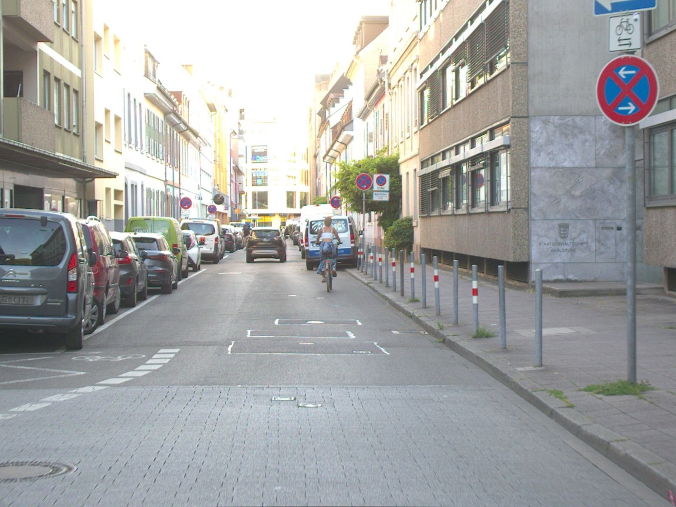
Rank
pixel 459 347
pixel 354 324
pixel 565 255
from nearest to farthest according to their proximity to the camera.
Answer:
pixel 459 347
pixel 354 324
pixel 565 255

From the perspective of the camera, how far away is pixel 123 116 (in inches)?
2152

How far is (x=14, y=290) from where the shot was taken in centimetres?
1804

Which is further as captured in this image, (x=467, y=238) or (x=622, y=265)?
(x=467, y=238)

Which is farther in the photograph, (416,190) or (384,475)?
(416,190)

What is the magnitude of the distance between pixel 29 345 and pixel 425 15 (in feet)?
123

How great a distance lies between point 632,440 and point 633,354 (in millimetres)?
6007

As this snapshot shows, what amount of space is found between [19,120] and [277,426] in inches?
973

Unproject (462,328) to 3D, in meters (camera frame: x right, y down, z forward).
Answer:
(1.79, 1.07, 20.90)

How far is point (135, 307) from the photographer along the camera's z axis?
27.9m

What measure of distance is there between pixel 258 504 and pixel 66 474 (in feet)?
5.31

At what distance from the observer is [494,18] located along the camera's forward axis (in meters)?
34.3

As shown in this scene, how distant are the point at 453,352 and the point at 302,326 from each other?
15.3ft

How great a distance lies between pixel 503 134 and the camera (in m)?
34.0

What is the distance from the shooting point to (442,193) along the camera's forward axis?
47964mm

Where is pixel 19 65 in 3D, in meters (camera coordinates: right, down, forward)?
(-8.67, -5.10, 39.29)

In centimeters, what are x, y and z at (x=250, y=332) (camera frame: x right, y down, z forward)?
(-125, 113, 2076)

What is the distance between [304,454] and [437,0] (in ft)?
135

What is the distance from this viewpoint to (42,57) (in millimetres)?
39337

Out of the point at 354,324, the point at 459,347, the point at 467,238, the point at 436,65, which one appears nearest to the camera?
the point at 459,347

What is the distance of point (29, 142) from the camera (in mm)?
29638

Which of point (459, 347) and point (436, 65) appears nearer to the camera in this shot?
point (459, 347)

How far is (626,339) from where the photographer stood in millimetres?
17774
